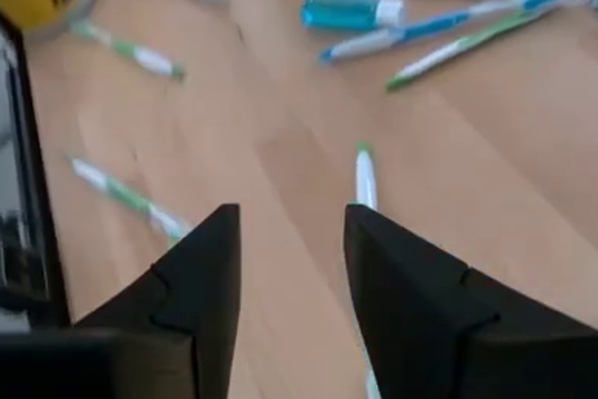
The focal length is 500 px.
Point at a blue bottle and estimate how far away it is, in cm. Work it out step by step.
Position in the image: (335, 11)
Endpoints: (302, 11), (404, 11)
Size in the image = 404 − 302 = 102 px
Physical size ≈ 8.8 cm
Distance = focal length × physical size / size in the image = 500 × 8.8 / 102 = 43.1 cm
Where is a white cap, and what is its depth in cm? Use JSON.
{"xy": [389, 13], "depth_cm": 40.5}
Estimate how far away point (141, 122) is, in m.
0.47
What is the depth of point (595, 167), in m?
0.30
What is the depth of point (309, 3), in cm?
44.6
